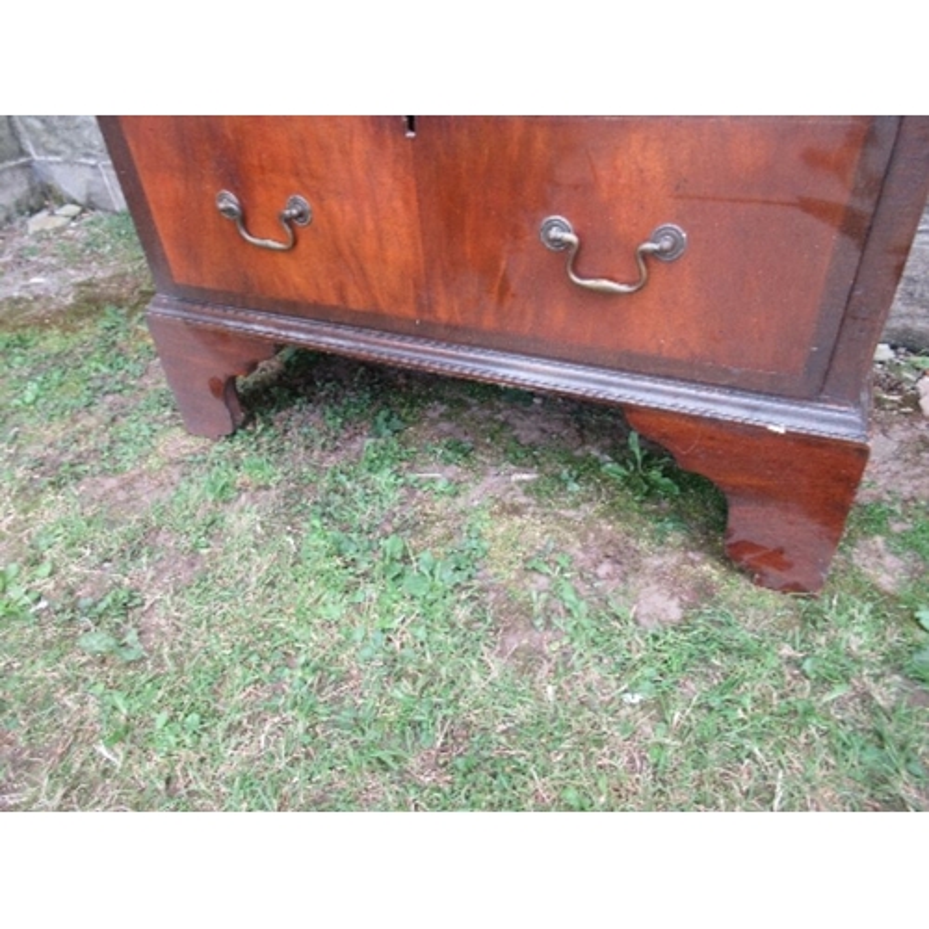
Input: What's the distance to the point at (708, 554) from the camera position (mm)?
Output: From the lens, the point at (708, 554) is about 1171 millimeters away.
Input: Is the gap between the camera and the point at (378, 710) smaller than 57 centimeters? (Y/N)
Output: N.
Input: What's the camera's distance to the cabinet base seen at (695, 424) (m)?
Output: The cabinet base seen at (695, 424) has a depth from the camera of 1.043 meters.
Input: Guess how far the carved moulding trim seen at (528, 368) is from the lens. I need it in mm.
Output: The z-distance from the camera to the carved moulding trim seen at (528, 368) is 1080 millimeters.
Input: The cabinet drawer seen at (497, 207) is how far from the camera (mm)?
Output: Seen from the camera, the cabinet drawer seen at (497, 207) lies at a depth of 999 millimeters.
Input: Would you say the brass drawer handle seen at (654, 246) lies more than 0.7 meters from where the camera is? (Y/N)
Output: Y.
